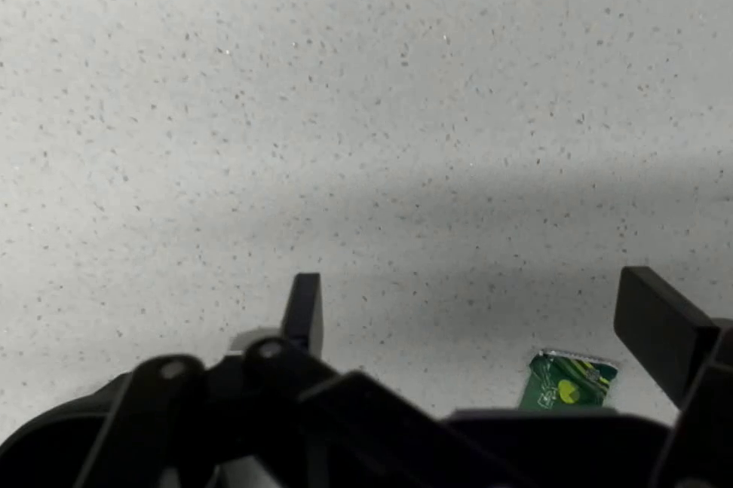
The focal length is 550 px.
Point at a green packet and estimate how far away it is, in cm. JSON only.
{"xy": [570, 379], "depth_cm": 32.8}
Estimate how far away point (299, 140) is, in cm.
29.1
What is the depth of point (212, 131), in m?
0.287
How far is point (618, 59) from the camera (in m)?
0.286
